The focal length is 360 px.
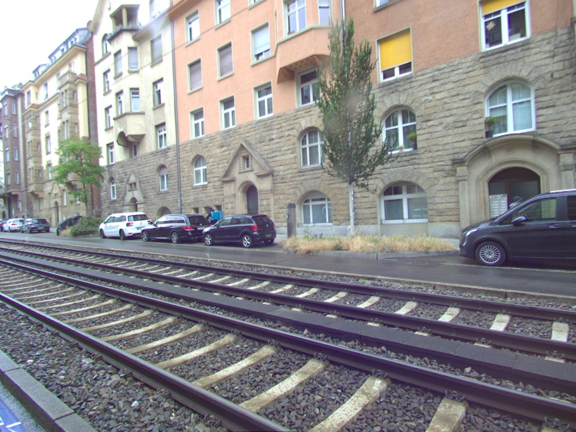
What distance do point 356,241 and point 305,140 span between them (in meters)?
8.66

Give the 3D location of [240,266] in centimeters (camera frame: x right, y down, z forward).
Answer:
(-128, 133, 963)

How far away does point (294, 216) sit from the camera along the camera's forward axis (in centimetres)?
1675

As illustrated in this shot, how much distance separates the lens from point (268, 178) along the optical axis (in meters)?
20.3

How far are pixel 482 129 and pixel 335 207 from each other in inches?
274

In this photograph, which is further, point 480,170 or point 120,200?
point 120,200

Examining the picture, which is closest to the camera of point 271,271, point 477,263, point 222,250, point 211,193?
point 271,271

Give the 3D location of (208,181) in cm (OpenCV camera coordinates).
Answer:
(-527, -226, 2367)

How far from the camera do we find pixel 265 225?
15.6 meters

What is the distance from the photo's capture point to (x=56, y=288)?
8013 mm

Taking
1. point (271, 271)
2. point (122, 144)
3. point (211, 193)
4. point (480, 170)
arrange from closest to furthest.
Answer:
point (271, 271), point (480, 170), point (211, 193), point (122, 144)

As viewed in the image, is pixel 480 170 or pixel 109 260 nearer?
pixel 109 260

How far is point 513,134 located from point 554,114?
127 centimetres

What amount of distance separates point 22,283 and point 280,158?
1367 cm

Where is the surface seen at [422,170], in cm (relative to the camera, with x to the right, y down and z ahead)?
(559, -186, 1533)

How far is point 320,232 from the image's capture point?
18.4 metres

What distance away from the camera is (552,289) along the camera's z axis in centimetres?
889

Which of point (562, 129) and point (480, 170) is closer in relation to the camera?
point (562, 129)

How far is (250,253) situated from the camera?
1368 cm

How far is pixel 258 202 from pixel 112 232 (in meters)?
9.67

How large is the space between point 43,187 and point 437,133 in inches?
1826

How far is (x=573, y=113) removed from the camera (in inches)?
486

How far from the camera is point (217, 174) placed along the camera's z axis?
75.9ft
